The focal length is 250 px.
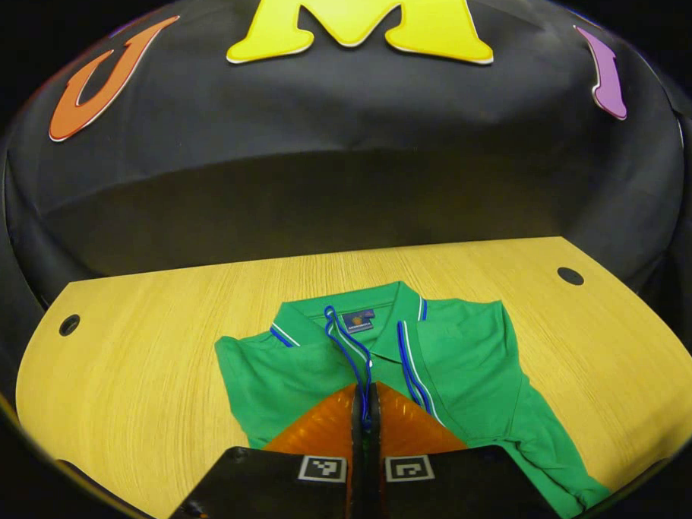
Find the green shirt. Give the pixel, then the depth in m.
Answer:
(460,354), 0.177 m

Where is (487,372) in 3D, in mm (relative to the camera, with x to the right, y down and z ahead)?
(115, 107, 156)

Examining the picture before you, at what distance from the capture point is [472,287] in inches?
10.30

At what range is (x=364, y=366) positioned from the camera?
0.178 m

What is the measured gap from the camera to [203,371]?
0.176 meters

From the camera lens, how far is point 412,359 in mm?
178

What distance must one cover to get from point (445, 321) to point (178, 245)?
33.1cm

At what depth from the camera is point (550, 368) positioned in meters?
0.151

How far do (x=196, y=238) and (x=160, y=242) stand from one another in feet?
0.192

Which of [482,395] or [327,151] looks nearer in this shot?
[482,395]

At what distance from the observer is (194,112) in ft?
0.557

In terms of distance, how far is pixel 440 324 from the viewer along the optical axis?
206 millimetres

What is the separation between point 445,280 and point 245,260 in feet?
0.839

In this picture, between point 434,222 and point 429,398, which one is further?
point 434,222

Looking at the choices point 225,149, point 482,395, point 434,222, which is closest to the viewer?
point 482,395

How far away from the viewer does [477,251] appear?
1.119ft

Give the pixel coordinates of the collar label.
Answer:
[358, 321]

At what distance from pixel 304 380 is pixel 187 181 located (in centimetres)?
25.7

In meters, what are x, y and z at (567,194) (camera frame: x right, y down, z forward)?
(0.432, -0.154, 0.313)
